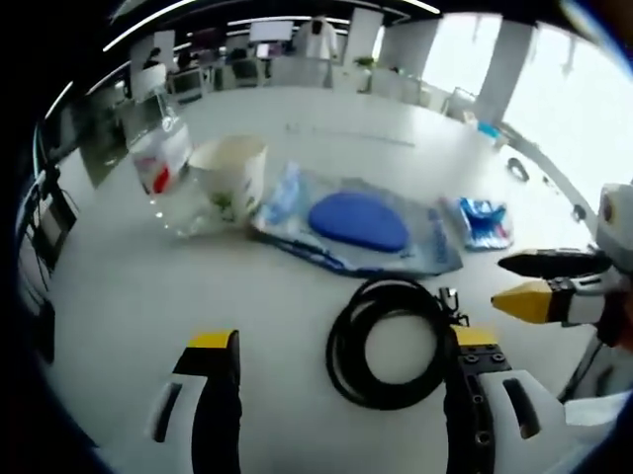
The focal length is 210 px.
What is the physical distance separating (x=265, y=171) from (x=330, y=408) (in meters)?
0.291

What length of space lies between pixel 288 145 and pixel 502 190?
526 millimetres

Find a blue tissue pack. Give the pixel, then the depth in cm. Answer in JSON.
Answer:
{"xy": [483, 219], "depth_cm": 25.7}

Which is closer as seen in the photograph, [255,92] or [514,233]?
[514,233]

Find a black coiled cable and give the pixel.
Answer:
(391,288)

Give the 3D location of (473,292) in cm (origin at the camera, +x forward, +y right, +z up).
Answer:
(19.6, 15.7, -5.8)

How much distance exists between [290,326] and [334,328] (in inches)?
1.38

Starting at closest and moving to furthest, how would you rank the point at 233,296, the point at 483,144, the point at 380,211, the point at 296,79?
the point at 233,296
the point at 380,211
the point at 483,144
the point at 296,79

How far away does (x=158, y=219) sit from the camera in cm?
19.6

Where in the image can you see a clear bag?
(427, 251)

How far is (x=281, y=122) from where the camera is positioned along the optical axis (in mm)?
413

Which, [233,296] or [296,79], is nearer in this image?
[233,296]

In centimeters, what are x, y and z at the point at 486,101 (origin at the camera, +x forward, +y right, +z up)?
(173.7, 198.9, 185.5)

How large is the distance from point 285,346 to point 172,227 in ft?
0.554

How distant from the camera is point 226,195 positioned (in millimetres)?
164

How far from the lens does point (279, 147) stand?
1.084 ft

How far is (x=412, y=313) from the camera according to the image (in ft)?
0.571

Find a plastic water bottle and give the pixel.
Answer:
[158,158]

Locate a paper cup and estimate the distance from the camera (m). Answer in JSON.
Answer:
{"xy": [229, 178], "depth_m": 0.151}

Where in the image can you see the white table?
(119,296)

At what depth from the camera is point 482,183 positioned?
0.392 metres

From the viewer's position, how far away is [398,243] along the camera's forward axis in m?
0.214

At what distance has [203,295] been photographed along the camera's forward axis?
0.506 ft
